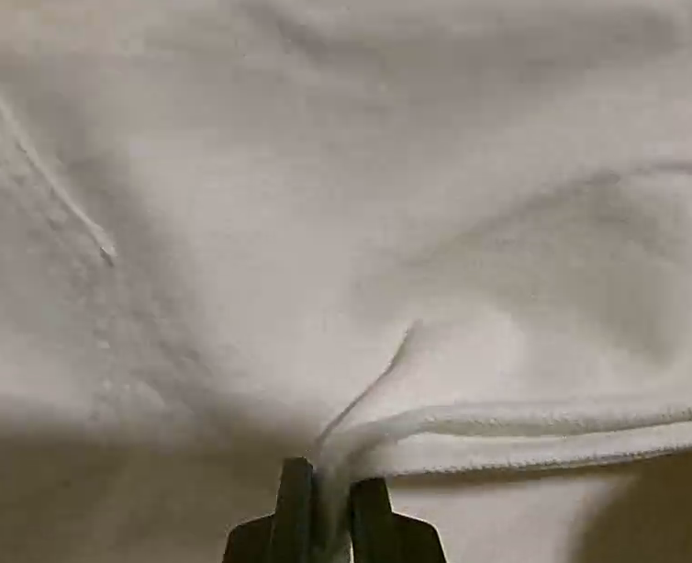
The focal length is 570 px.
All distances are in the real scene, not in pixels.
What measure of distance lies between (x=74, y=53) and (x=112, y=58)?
0.015 m

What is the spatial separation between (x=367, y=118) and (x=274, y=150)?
0.030 m

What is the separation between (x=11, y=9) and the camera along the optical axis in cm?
17.5

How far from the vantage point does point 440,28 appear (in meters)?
0.175

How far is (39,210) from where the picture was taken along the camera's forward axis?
166 millimetres

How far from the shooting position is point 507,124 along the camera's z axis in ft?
0.560

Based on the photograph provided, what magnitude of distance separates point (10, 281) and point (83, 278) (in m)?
0.030

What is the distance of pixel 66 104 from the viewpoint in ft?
0.567

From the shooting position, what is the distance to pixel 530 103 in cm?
17.0

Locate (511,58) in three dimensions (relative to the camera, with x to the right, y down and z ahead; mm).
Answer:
(53, -72, 167)

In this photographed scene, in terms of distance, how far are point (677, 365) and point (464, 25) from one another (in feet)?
0.439

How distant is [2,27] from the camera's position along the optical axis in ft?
0.570

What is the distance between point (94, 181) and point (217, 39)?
2.42 inches

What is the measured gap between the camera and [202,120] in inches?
6.94

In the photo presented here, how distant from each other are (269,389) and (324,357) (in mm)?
21

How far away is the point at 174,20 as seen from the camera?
0.172 metres

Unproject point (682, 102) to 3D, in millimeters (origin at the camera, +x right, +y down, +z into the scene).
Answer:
(120, -66, 170)

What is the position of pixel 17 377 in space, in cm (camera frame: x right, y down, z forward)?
(-11.4, 3.2, 17.1)
